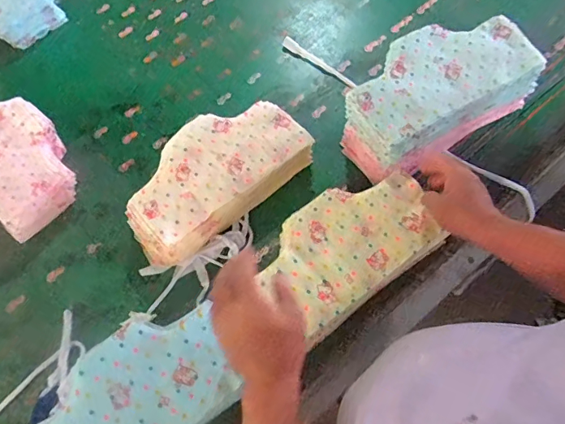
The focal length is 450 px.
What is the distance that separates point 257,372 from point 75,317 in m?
0.383

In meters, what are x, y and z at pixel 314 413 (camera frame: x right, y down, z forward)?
(0.046, 0.288, 0.643)

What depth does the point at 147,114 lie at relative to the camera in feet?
2.973

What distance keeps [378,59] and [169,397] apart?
0.733 metres

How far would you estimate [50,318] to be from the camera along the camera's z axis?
2.365ft

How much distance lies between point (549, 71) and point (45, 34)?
1096 mm

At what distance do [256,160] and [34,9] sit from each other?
663 millimetres

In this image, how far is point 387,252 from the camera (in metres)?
0.667

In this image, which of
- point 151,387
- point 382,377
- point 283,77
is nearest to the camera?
point 382,377

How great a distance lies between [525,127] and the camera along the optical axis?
854mm

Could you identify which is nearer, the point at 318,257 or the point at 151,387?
the point at 151,387

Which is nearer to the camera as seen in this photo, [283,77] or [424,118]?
[424,118]

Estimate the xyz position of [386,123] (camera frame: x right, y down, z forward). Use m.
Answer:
(0.165, -0.140, 0.715)

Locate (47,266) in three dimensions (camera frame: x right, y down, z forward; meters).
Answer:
(-0.400, 0.092, 0.762)

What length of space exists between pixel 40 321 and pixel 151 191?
0.274 metres

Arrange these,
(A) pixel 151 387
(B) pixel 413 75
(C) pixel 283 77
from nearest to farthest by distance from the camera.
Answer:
1. (A) pixel 151 387
2. (B) pixel 413 75
3. (C) pixel 283 77

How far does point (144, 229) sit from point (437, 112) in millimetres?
496

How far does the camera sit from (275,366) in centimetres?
49.2

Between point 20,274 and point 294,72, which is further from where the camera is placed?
point 294,72

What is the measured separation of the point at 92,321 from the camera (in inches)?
28.11

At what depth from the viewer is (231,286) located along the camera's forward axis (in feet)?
1.744

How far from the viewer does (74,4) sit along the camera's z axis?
1.066 metres

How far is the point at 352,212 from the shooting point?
0.691m
